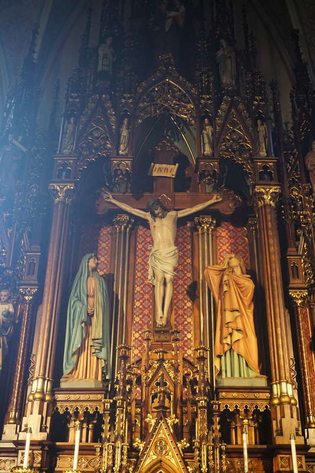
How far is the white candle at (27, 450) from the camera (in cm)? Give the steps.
Opposite edges: (29, 427), (25, 468)
Physical span ≈ 42.0 cm
Apparent span = √((29 − 25)² + (468 − 427)²) = 41 px
Focal length ≈ 600 px
Depth = focal length × physical span ÷ apparent span = 600 × 42.0 ÷ 41 = 614.6 cm
